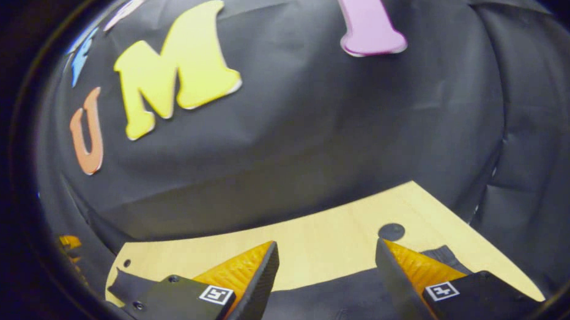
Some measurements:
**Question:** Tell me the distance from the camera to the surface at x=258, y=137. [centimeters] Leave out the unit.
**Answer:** 38.5

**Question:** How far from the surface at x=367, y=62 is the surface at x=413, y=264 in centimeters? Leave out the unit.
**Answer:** 40.5

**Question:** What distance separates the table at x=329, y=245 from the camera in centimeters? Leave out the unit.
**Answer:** 33.8

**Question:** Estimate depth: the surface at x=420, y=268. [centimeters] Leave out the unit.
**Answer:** 7.4

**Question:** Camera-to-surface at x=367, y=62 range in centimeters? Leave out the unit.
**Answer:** 33.3

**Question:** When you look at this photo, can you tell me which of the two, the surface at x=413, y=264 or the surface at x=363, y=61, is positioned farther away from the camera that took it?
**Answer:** surface at x=363, y=61

